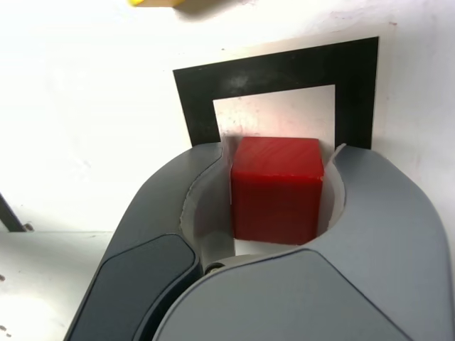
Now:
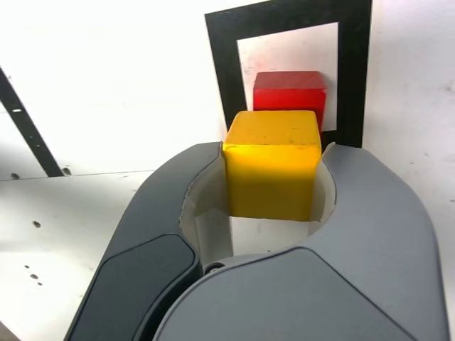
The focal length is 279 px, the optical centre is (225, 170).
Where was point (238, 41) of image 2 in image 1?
[214, 101]
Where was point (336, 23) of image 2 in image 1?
[332, 86]
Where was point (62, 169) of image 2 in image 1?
[23, 225]
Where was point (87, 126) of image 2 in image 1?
[48, 183]
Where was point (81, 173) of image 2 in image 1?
[45, 230]
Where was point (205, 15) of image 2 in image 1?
[174, 71]
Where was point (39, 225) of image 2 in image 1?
[4, 279]
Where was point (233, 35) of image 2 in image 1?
[208, 95]
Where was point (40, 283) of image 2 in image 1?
[8, 335]
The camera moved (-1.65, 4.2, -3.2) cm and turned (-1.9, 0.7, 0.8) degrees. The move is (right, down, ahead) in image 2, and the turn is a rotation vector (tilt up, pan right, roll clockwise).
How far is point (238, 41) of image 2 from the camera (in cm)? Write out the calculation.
Match in image 1: (214, 101)
Lens distortion: small
Without the rotation = (214, 101) rotated by (1.9, -0.7, -0.8) degrees = (209, 91)
Disparity in y = 91 − 41 = 50 px
Pixels from centre = 91 − 170 = -79 px
Depth = (focal length × move down − pixels from centre × move ahead) / disparity = (279 × 4.2 − (-79) × (-3.2)) / 50 = (1171.8 − 252.8) / 50 = 919 / 50 = 18.4 cm
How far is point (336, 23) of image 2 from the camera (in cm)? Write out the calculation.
Match in image 1: (332, 86)
Lens distortion: small
Without the rotation = (332, 86) rotated by (1.9, -0.7, -0.8) degrees = (328, 75)
Disparity in y = 75 − 23 = 52 px
Pixels from centre = 75 − 170 = -95 px
Depth = (focal length × move down − pixels from centre × move ahead) / disparity = (279 × 4.2 − (-95) × (-3.2)) / 52 = (1171.8 − 304) / 52 = 867.8 / 52 = 16.7 cm
